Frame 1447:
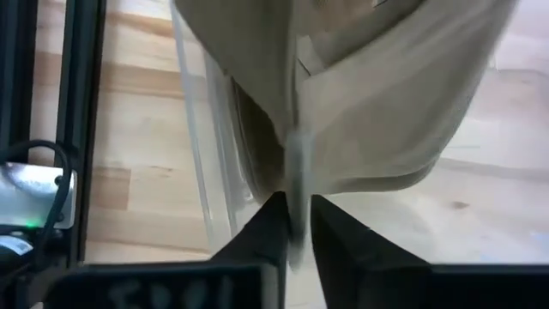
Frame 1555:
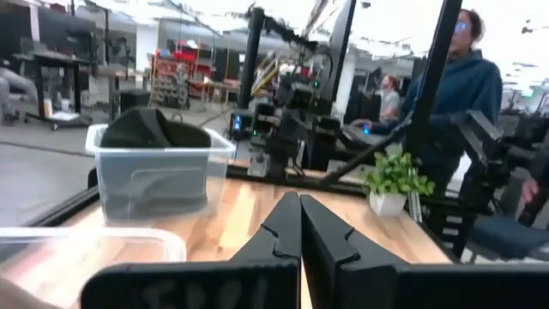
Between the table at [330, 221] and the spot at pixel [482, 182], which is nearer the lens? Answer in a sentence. Between the spot at pixel [482, 182] and the table at [330, 221], the lens is nearest to the table at [330, 221].
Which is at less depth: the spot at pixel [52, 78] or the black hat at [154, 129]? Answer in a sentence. Of the spot at pixel [52, 78] and the black hat at [154, 129], the camera is closer to the black hat at [154, 129].
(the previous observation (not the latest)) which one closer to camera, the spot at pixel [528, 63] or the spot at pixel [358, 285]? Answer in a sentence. Weighing the spot at pixel [528, 63] against the spot at pixel [358, 285] for camera distance, the nearer is the spot at pixel [358, 285].
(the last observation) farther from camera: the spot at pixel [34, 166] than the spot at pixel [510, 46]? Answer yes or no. no
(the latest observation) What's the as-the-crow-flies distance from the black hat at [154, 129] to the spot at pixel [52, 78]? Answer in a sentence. The black hat at [154, 129] and the spot at pixel [52, 78] are 131 inches apart.
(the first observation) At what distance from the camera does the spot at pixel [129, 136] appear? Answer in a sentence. Relative to the camera, the spot at pixel [129, 136] sits at a depth of 10 inches.
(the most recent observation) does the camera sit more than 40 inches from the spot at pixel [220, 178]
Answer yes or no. no
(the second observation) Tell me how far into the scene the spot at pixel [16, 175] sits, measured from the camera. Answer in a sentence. The range from the camera to the spot at pixel [16, 175] is 82 inches.
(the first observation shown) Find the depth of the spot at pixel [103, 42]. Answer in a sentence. Along the camera's viewing axis, the spot at pixel [103, 42] is 10 inches out.
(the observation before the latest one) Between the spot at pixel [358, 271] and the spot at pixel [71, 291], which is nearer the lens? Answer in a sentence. Of the spot at pixel [71, 291] and the spot at pixel [358, 271], the camera is closer to the spot at pixel [71, 291].
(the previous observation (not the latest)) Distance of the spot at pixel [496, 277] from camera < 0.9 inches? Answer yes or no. no
